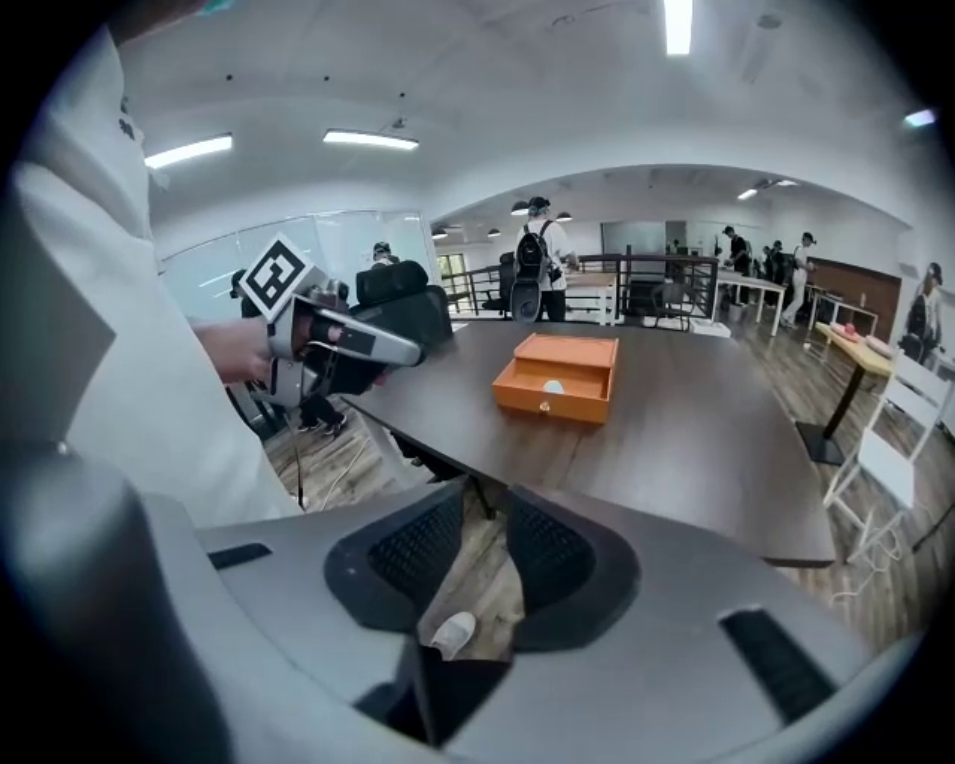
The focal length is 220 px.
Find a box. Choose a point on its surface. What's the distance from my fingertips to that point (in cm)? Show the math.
Where the fingertips would meet: at (465, 484), depth ~ 10.7 cm
Box: at (582, 364), depth ~ 49.9 cm
Ahead = object depth - fingertip depth = 49.9 - 10.7 = 39.2 cm
Right of the fingertips ~ 24.8 cm
Down from the fingertips ~ -8.6 cm
Total distance = sqrt(ahead**2 + right**2 + down**2) = sqrt(39.2**2 + 24.8**2 + (-8.6)**2) = 47.2 cm
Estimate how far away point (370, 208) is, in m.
3.107
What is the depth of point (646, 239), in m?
3.995
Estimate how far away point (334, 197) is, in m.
2.607
